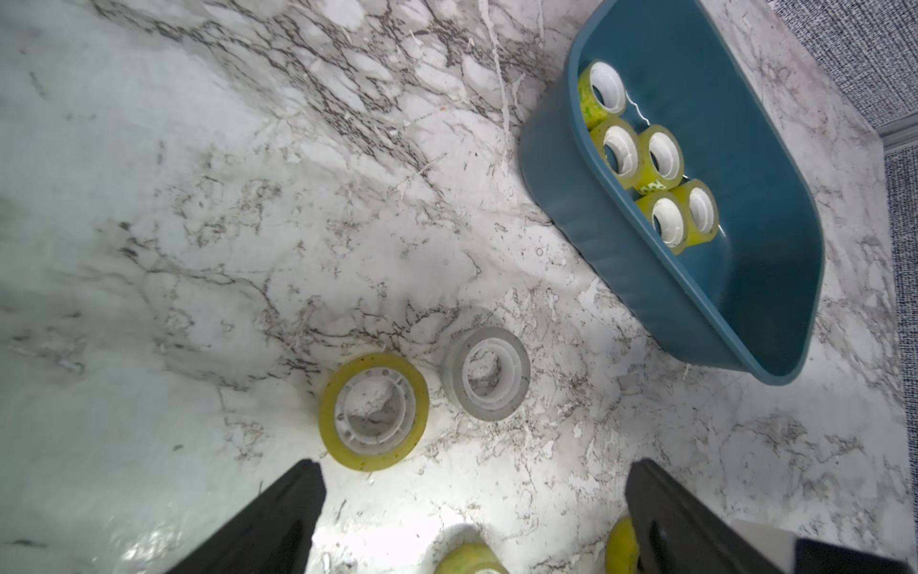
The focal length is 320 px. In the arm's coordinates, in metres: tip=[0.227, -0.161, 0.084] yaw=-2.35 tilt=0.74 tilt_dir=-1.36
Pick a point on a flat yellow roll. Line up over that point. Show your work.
Flat yellow roll: pixel (373, 412)
Going straight down, the gripper lands at: (412, 426)
Error right in the picture ≈ -0.014 m
Error up in the picture ≈ 0.004 m
Picture right, in the arm's axes = (cos(yaw), sin(yaw)) = (cos(-2.35), sin(-2.35)) = (-0.703, -0.711)
Picture up, in the arm's axes = (-sin(yaw), cos(yaw)) = (0.711, -0.703)
Move = error right · picture right + error up · picture up = -0.014 · (-0.703, -0.711) + 0.004 · (0.711, -0.703) = (0.013, 0.007) m
New position = tip + move = (0.227, -0.161) + (0.013, 0.007) = (0.240, -0.154) m
Distance to move = √(0.013² + 0.007²) = 0.015 m
Lined up before the move (within 0.02 m)? 0.015 < 0.02, so yes
